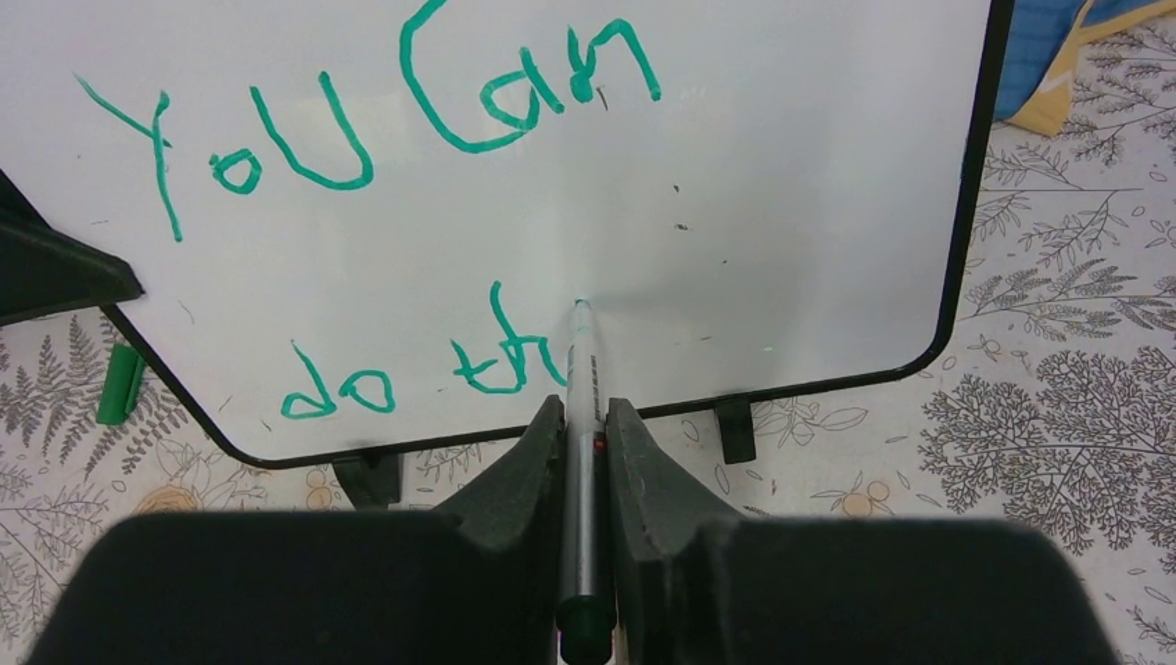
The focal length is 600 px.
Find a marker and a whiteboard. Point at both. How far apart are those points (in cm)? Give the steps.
Marker: pixel (585, 610), depth ≈ 8.7 cm
Whiteboard: pixel (680, 162), depth ≈ 18.5 cm
Gap across the image ≈ 9.8 cm
Depth gap = 18.5 - 8.7 = 9.8 cm
Distance = √(gap across the image² + depth gap²) = √(9.8² + 9.8²) = 13.9 cm
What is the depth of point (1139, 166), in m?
0.27
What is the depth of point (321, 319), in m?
0.22
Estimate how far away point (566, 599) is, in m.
0.09
